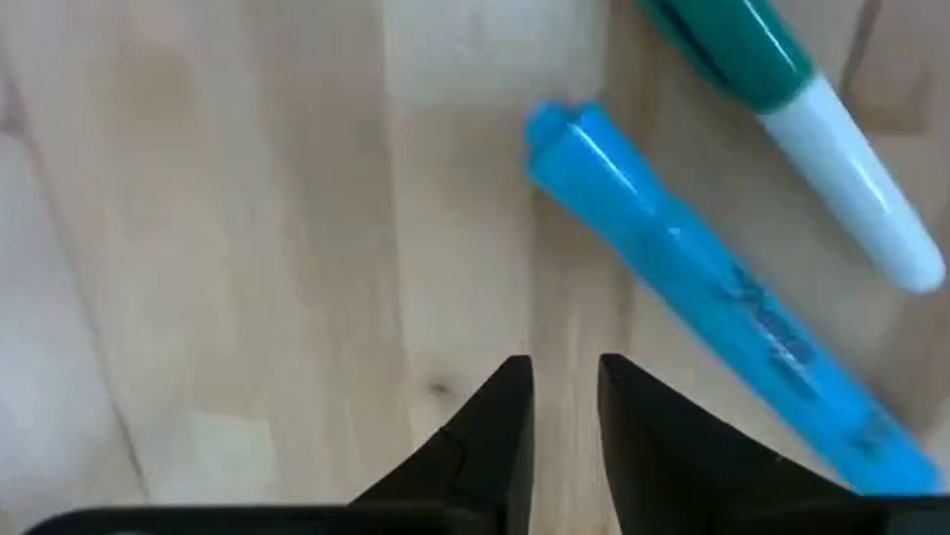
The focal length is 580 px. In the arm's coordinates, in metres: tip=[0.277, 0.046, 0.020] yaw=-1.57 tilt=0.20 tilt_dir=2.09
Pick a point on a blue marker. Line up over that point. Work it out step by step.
Blue marker: at (719, 309)
Where the gripper would land: (588, 319)
Error right in the image: about 0.025 m
Error up in the image: about 0.013 m
Image right, in the arm's axes = (cos(yaw), sin(yaw)) = (cos(-1.57), sin(-1.57)) = (0.001, -1.000)
Image up, in the arm's axes = (-sin(yaw), cos(yaw)) = (1.000, 0.001)
Move = error right * image right + error up * image up = 0.025 * (0.001, -1.000) + 0.013 * (1.000, 0.001) = (0.013, -0.025) m
Target = tip + move = (0.277, 0.046) + (0.013, -0.025) = (0.290, 0.021) m
Distance to move = sqrt(0.013^2 + (-0.025)^2) = 0.028 m
Already lined up (within 0.02 m)? 0.028 >= 0.02, so no
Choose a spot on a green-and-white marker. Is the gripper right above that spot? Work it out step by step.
Green-and-white marker: at (790, 97)
Where the gripper would land: (588, 319)
Error right in the image: about 0.031 m
Error up in the image: about 0.051 m
Image right, in the arm's axes = (cos(yaw), sin(yaw)) = (cos(-1.57), sin(-1.57)) = (0.001, -1.000)
Image up, in the arm's axes = (-sin(yaw), cos(yaw)) = (1.000, 0.001)
Move = error right * image right + error up * image up = 0.031 * (0.001, -1.000) + 0.051 * (1.000, 0.001) = (0.051, -0.031) m
Target = tip + move = (0.277, 0.046) + (0.051, -0.031) = (0.328, 0.015) m
Distance to move = sqrt(0.051^2 + (-0.031)^2) = 0.060 m
Lined up (within 0.02 m)? 0.060 >= 0.02, so no
